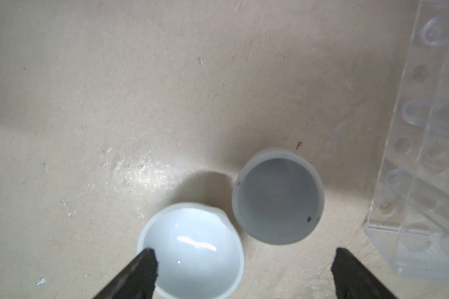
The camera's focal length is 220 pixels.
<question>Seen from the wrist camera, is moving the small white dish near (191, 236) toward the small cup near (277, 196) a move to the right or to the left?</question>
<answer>right</answer>
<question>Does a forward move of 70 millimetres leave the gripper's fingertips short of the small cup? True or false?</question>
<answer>false</answer>
